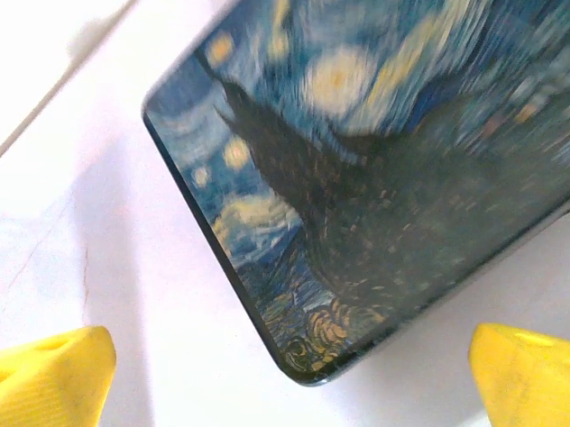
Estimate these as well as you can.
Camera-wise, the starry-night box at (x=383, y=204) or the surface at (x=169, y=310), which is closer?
The starry-night box at (x=383, y=204)
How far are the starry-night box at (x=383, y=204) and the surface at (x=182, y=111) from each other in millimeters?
119 mm
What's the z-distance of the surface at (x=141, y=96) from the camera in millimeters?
350 mm
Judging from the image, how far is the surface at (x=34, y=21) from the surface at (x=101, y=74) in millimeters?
102 mm
